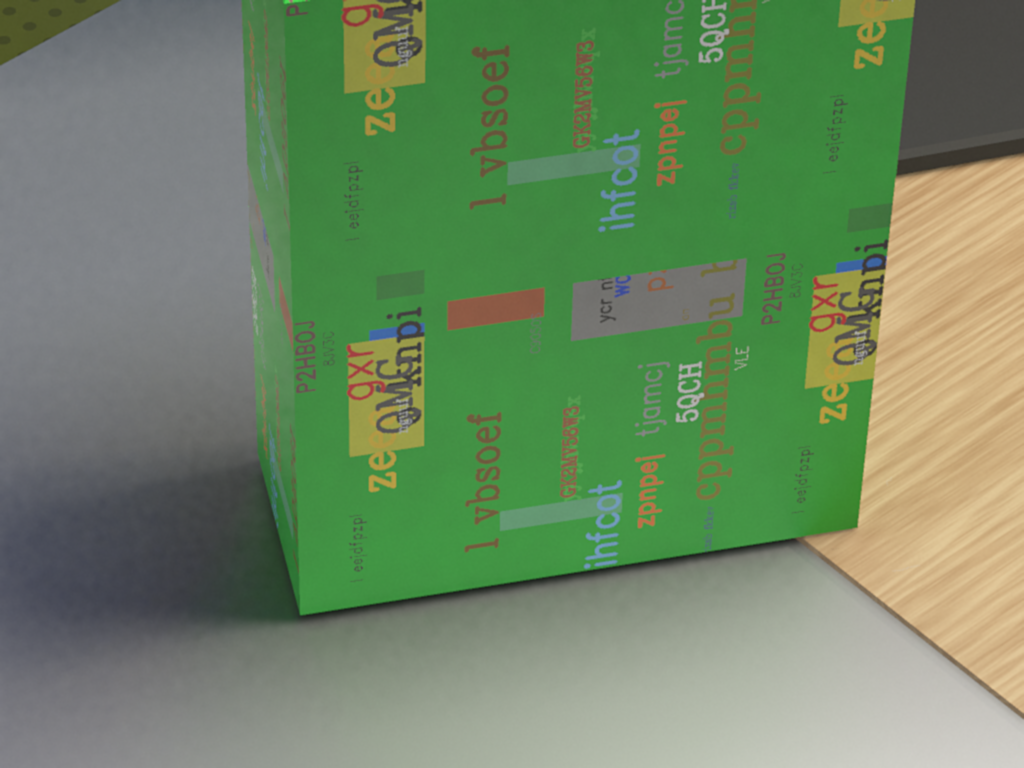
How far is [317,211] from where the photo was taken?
100.1 cm

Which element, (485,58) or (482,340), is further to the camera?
(482,340)

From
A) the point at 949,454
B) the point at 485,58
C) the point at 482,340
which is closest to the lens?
the point at 485,58

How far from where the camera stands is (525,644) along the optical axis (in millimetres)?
1097

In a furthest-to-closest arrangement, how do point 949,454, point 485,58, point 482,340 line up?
point 949,454
point 482,340
point 485,58

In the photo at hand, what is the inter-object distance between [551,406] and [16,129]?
0.253 metres

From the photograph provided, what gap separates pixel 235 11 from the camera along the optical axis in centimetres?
128.7

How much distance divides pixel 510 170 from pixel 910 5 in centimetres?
10.5

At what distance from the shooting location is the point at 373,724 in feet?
3.529

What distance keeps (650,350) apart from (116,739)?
6.75 inches

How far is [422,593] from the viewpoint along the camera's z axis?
3.622ft

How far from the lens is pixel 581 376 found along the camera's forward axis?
1061mm

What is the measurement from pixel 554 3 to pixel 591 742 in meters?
0.209

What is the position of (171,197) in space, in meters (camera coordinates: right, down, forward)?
(-0.101, -0.055, 1.223)

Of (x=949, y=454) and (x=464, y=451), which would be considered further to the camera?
(x=949, y=454)

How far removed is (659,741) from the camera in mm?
1073

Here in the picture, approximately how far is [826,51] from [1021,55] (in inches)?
10.56

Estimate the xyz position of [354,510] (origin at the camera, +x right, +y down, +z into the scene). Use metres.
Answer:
(-0.041, 0.033, 1.076)

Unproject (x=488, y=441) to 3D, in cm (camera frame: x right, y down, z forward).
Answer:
(-0.6, 1.5, 107.0)

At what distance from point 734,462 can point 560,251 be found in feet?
0.323

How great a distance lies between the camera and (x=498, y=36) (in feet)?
3.202

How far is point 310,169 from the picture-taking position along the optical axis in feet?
3.252
